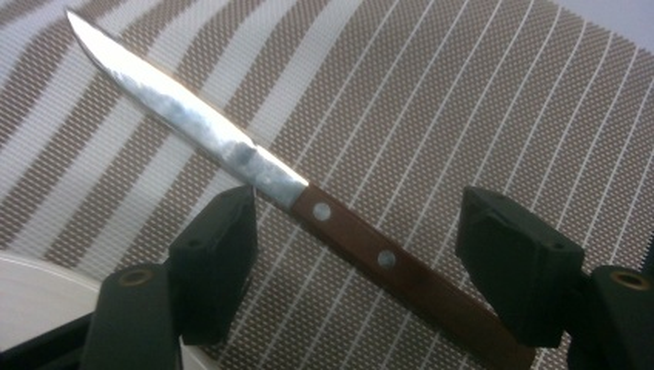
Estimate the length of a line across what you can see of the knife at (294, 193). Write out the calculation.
True size: about 1.3 cm
Edge pixels: (283, 209), (304, 180)
Size in pixels = sqrt((304 - 283)^2 + (209 - 180)^2) = 36 px
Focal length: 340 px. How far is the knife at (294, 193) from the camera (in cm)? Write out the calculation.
Depth = focal length * true size / size in pixels = 340 * 1.3 / 36 = 12.3 cm
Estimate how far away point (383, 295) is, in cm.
12.3
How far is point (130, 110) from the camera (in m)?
0.127
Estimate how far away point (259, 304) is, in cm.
11.8
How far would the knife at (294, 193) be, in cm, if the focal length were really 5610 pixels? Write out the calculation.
Depth = focal length * true size / size in pixels = 5610 * 1.3 / 36 = 202.6 cm
